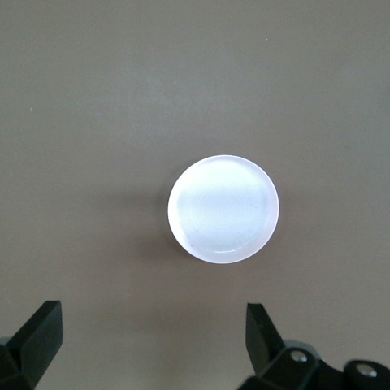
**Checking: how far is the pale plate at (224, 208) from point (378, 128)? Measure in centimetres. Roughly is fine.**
29 cm

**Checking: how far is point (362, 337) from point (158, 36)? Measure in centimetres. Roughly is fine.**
65 cm

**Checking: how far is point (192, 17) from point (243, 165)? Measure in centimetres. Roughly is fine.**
25 cm

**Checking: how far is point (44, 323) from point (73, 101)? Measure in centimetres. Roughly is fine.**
45 cm

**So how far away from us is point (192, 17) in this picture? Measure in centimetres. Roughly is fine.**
50 cm

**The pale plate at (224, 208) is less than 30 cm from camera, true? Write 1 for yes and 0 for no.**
0

